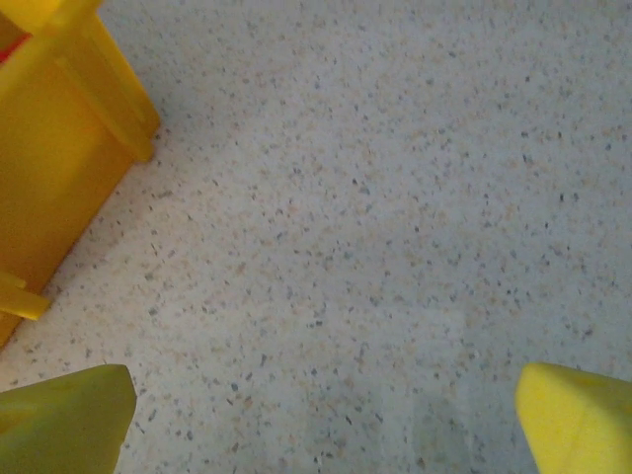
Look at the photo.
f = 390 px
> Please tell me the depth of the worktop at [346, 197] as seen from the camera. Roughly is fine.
19 centimetres
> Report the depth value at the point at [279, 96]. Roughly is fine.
22 centimetres
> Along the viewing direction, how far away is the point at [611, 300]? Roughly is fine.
16 centimetres
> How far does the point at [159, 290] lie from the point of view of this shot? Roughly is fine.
18 centimetres
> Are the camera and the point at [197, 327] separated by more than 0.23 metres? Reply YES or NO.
NO
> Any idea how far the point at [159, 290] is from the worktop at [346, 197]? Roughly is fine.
10 centimetres
